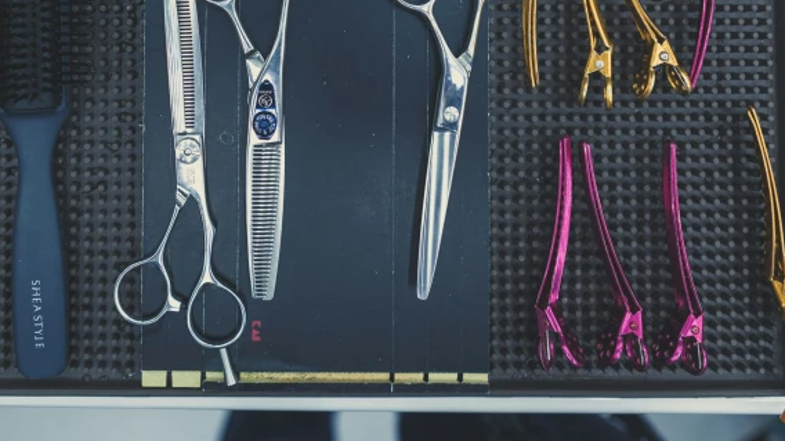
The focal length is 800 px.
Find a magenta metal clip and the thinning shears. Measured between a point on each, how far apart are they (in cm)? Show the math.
Magenta metal clip: pixel (683, 284), depth: about 33.9 cm
Thinning shears: pixel (263, 104), depth: about 34.4 cm
Offset across the image: about 19.5 cm
Depth offset = 34.4 - 33.9 = 0.5 cm
Total distance = sqrt(offset across the image^2 + depth offset^2) = sqrt(19.5^2 + 0.5^2) = 19.5 cm
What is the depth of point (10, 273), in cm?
35.5
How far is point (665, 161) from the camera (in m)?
0.347
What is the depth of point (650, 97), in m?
0.355
